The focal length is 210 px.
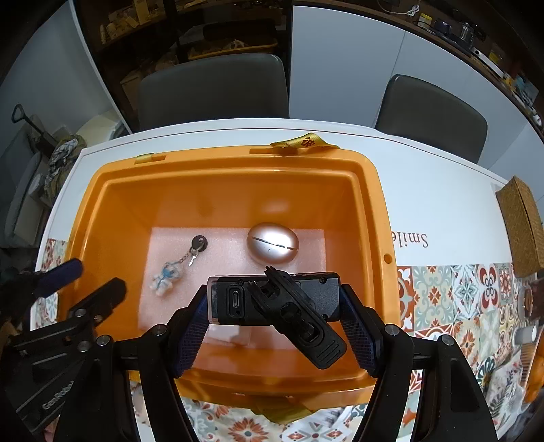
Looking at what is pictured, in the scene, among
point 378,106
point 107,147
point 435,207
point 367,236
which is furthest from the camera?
point 378,106

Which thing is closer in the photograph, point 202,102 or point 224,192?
point 224,192

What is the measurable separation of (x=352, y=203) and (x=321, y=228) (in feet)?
0.345

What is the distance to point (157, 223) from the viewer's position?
0.271m

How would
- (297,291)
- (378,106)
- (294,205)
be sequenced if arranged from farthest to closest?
(378,106) > (294,205) > (297,291)

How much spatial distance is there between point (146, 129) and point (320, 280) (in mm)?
565

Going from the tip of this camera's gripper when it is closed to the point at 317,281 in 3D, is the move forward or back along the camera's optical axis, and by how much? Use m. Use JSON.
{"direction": "back", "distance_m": 0.024}

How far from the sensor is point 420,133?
369mm

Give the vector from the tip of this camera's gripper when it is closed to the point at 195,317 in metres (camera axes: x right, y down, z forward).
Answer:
(-0.038, 0.001, -0.043)

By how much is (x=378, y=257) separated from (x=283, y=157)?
0.352 feet

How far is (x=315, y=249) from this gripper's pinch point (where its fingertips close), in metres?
0.150

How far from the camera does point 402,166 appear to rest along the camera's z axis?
0.347m

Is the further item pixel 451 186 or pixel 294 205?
pixel 451 186

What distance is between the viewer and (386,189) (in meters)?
0.324

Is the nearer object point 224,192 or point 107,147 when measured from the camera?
point 224,192

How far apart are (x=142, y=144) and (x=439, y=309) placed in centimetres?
66.8

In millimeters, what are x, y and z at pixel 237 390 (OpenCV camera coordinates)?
(-23, 93, 99)

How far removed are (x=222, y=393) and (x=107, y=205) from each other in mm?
221

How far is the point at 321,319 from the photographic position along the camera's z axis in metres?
0.088

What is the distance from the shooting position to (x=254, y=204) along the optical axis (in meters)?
0.223

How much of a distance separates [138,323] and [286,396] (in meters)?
0.242

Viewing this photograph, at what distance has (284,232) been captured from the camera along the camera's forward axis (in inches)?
9.89

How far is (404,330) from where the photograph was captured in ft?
0.773

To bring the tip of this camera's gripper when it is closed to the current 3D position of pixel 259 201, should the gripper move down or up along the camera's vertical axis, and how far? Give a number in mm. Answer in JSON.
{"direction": "up", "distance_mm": 71}

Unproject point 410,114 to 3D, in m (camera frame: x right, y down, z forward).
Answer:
(0.304, -0.269, 0.340)

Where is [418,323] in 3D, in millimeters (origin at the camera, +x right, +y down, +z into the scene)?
(213, 133, 238)

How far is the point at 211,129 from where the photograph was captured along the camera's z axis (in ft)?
1.254
